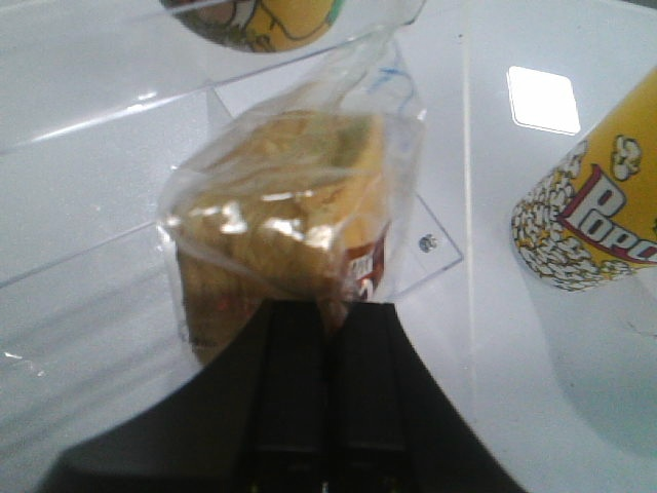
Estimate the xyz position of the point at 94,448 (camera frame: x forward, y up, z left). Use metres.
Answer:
(0.065, -0.029, 0.030)

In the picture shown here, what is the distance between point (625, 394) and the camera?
1.177 ft

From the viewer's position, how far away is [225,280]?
13.9cm

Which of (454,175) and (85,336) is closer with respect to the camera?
(85,336)

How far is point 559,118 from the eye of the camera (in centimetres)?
47.3

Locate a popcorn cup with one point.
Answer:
[595, 221]

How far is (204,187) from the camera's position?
152 millimetres

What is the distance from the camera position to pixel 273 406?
8.0cm

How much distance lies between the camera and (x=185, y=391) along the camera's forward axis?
0.08 meters

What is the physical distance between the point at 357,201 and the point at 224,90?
0.29 meters

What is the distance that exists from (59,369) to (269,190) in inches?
8.35

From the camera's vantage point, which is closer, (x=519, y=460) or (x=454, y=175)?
(x=519, y=460)

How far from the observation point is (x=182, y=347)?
30.3 cm

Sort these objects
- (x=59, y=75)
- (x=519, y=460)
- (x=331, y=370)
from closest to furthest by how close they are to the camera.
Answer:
(x=331, y=370) → (x=519, y=460) → (x=59, y=75)

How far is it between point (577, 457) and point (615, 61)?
407mm

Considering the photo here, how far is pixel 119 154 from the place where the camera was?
1.146 feet

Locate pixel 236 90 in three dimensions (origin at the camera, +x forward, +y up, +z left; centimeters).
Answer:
(40.2, 10.6, 7.4)

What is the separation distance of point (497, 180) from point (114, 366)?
1.039 ft
